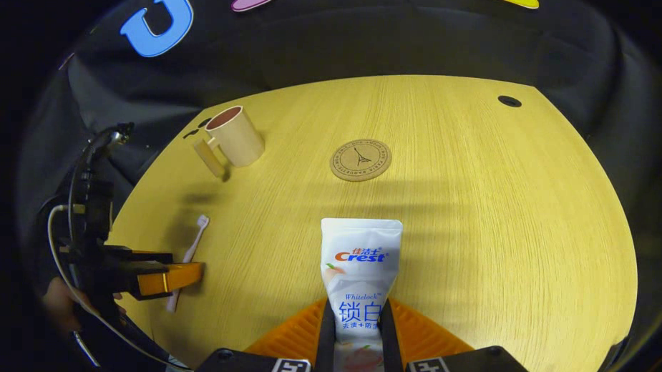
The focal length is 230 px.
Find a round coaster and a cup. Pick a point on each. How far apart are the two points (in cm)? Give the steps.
Round coaster: at (362, 157), depth ≈ 34.5 cm
Cup: at (231, 130), depth ≈ 32.3 cm
Gap in the image plane ≈ 22.1 cm
Depth gap = 34.5 − 32.3 = 2.2 cm
Distance = √(gap in the image plane² + depth gap²) = √(22.1² + 2.2²) = 22.2 cm
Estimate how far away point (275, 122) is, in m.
0.47
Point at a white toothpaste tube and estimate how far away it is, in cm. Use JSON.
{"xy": [358, 266], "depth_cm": 12.8}
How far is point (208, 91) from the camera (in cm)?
55.9
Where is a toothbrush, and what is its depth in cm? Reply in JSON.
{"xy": [202, 218], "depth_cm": 31.5}
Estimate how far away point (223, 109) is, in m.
0.60
